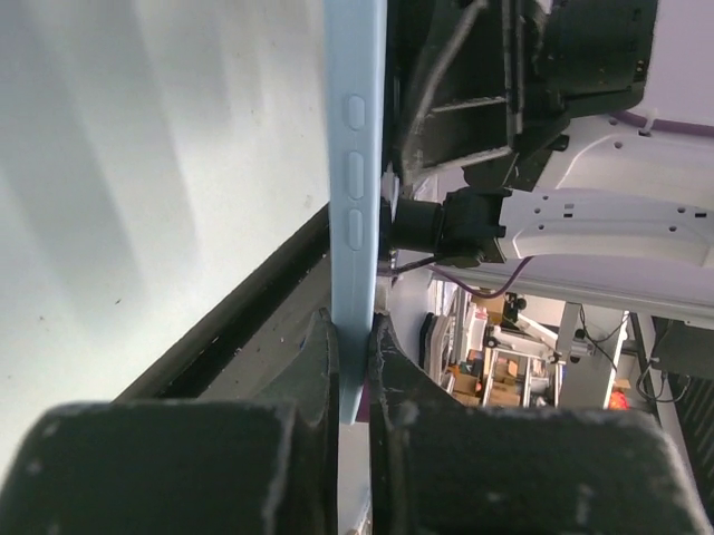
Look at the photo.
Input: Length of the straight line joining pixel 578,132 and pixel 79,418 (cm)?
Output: 34.5 centimetres.
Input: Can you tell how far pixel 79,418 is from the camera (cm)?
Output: 3.3 centimetres.
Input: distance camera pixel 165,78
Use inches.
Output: 8.1 inches.
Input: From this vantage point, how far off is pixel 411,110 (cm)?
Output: 16.3 centimetres.
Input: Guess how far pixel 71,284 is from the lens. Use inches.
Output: 7.0 inches.
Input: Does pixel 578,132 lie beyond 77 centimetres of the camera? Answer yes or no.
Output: No.
